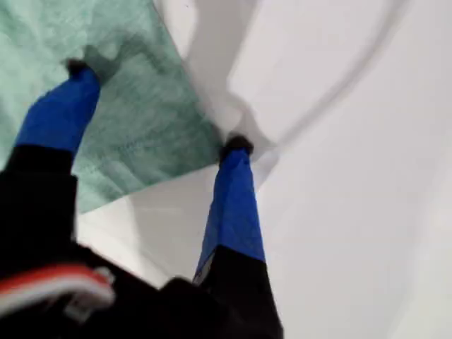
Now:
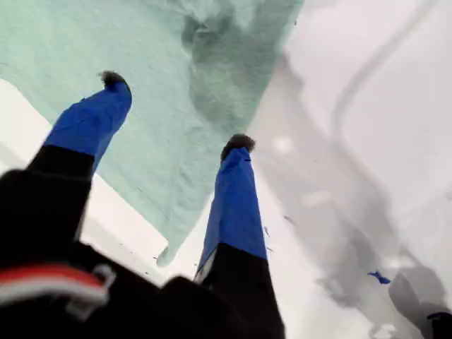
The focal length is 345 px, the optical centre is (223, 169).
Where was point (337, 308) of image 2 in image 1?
out of view
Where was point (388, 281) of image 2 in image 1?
out of view
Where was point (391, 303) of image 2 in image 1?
out of view
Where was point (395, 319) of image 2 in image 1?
out of view
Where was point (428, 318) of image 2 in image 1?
out of view
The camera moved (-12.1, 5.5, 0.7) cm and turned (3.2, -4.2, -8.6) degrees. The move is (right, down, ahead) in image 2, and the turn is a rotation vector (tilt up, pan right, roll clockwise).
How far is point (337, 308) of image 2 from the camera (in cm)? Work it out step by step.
Same point in image 1: out of view, so can't triangulate
Depth ≈ 24.4 cm
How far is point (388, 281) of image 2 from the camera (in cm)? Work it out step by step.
Same point in image 1: out of view, so can't triangulate
Depth ≈ 21.8 cm
